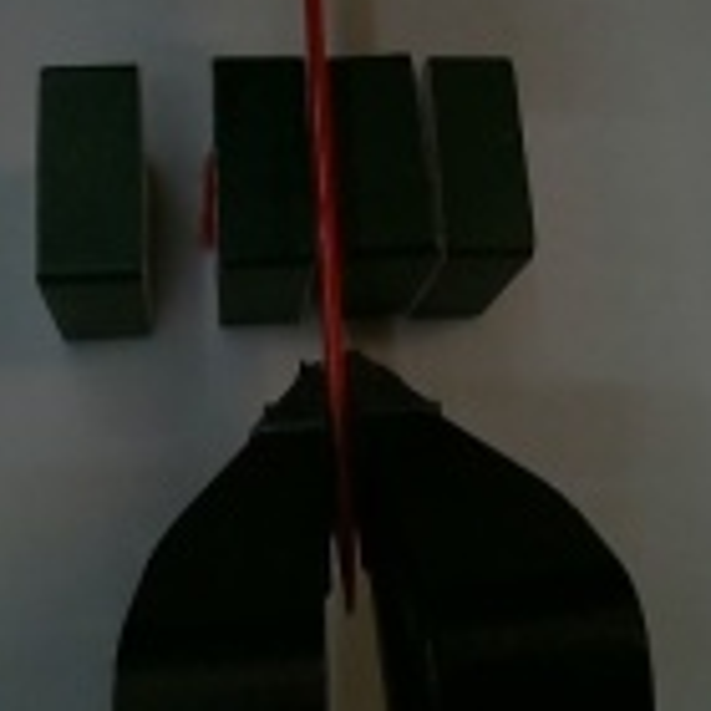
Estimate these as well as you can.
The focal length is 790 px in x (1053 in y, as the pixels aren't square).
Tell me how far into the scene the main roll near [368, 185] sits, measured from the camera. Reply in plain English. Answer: From the lens, the main roll near [368, 185] is about 15.2 centimeters away.
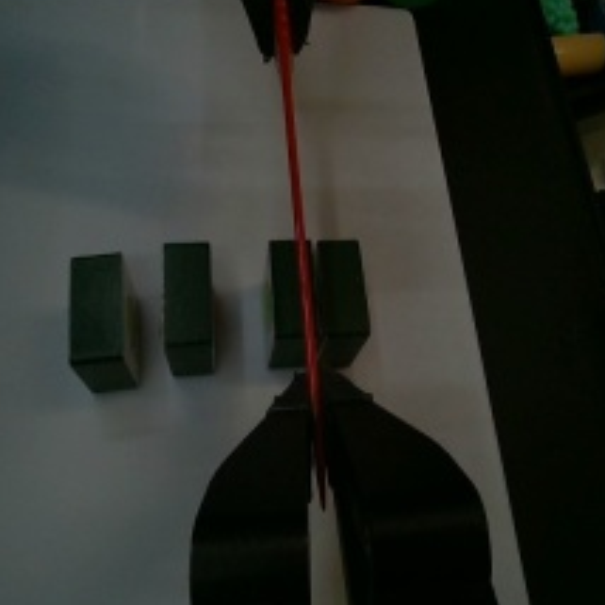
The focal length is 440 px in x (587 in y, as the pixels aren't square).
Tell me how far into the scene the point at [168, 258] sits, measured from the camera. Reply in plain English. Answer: From the lens, the point at [168, 258] is about 17.6 centimeters away.
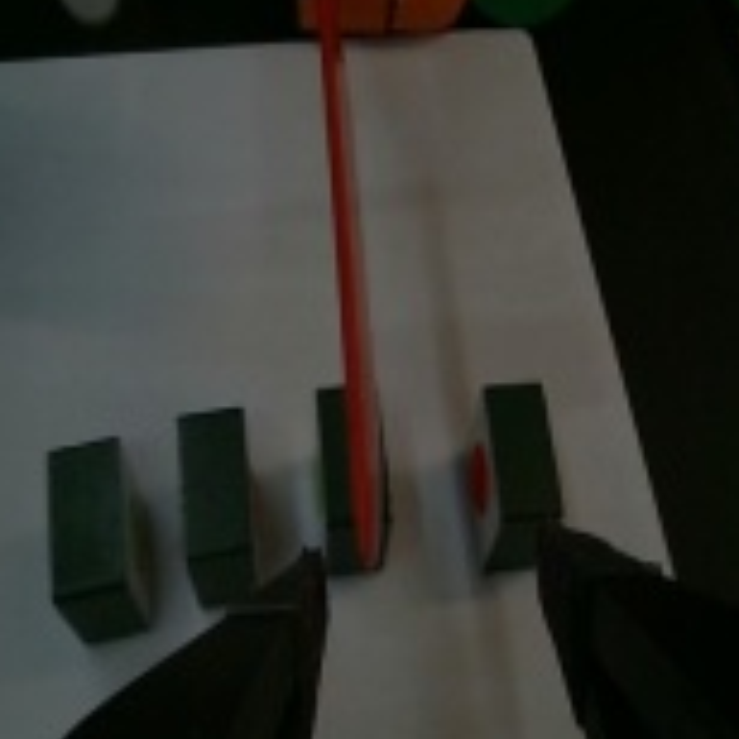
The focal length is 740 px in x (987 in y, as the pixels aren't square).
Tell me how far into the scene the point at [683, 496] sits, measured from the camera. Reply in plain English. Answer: From the lens, the point at [683, 496] is about 24.6 centimeters away.
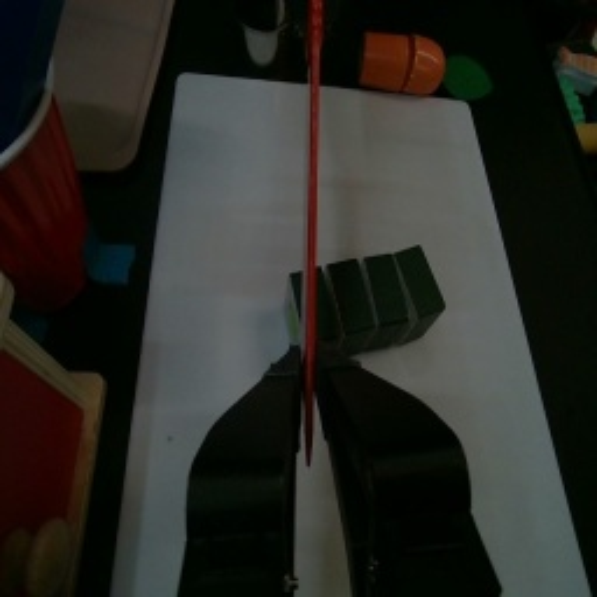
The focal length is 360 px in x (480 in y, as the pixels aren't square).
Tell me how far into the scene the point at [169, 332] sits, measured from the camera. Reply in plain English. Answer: From the lens, the point at [169, 332] is about 21.8 centimeters away.
